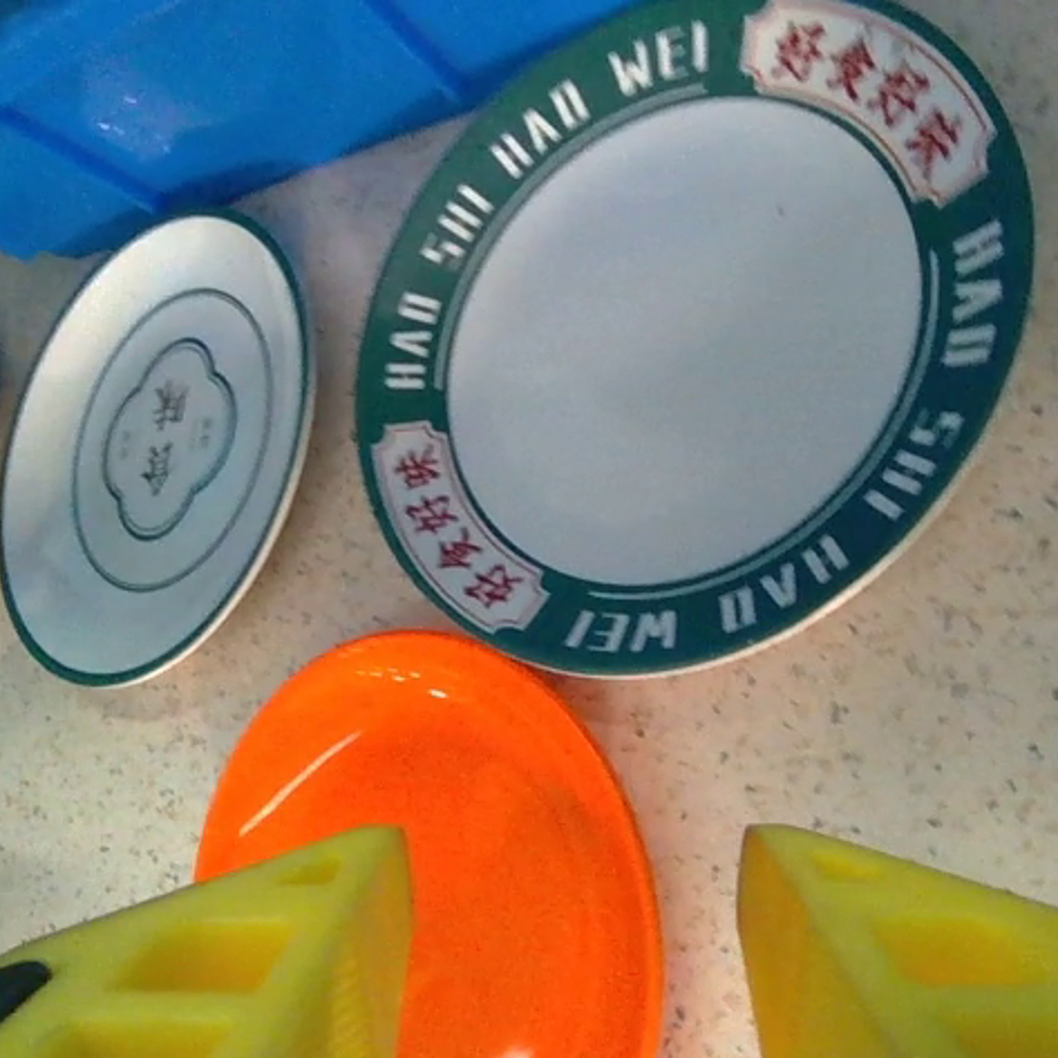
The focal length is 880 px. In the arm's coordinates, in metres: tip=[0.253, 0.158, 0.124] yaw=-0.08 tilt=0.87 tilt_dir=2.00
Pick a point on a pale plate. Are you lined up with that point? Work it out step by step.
Pale plate: at (703, 296)
Where the gripper would land if it went straight down: (838, 828)
Offset right in the picture: about -0.019 m
Offset up in the picture: about 0.130 m
Picture right, in the arm's axes = (cos(yaw), sin(yaw)) = (cos(-0.08), sin(-0.08)) = (0.997, -0.080)
Picture up, in the arm's axes = (-sin(yaw), cos(yaw)) = (0.080, 0.997)
Move = offset right * picture right + offset up * picture up = -0.019 * (0.997, -0.080) + 0.130 * (0.080, 0.997) = (-0.009, 0.131) m
Target = tip + move = (0.253, 0.158) + (-0.009, 0.131) = (0.244, 0.289) m
Length of the move = sqrt((-0.009)^2 + 0.131^2) = 0.131 m
Lined up (within 0.02 m)? 0.131 >= 0.02, so no
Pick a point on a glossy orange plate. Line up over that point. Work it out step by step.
Glossy orange plate: at (419, 732)
Where the gripper would land if it went straight down: (838, 828)
Offset right in the picture: about -0.109 m
Offset up in the picture: about 0.024 m
Picture right, in the arm's axes = (cos(yaw), sin(yaw)) = (cos(-0.08), sin(-0.08)) = (0.997, -0.080)
Picture up, in the arm's axes = (-sin(yaw), cos(yaw)) = (0.080, 0.997)
Move = offset right * picture right + offset up * picture up = -0.109 * (0.997, -0.080) + 0.024 * (0.080, 0.997) = (-0.107, 0.033) m
Target = tip + move = (0.253, 0.158) + (-0.107, 0.033) = (0.146, 0.191) m
Length of the move = sqrt((-0.107)^2 + 0.033^2) = 0.112 m
Lined up already (within 0.02 m)? 0.112 >= 0.02, so no
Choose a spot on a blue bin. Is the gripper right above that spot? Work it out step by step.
Blue bin: at (52, 124)
Where the gripper would land if it went straight down: (838, 828)
Offset right in the picture: about -0.224 m
Offset up in the picture: about 0.230 m
Picture right, in the arm's axes = (cos(yaw), sin(yaw)) = (cos(-0.08), sin(-0.08)) = (0.997, -0.080)
Picture up, in the arm's axes = (-sin(yaw), cos(yaw)) = (0.080, 0.997)
Move = offset right * picture right + offset up * picture up = -0.224 * (0.997, -0.080) + 0.230 * (0.080, 0.997) = (-0.205, 0.247) m
Target = tip + move = (0.253, 0.158) + (-0.205, 0.247) = (0.048, 0.405) m
Length of the move = sqrt((-0.205)^2 + 0.247^2) = 0.321 m
Lined up (within 0.02 m)? 0.321 >= 0.02, so no
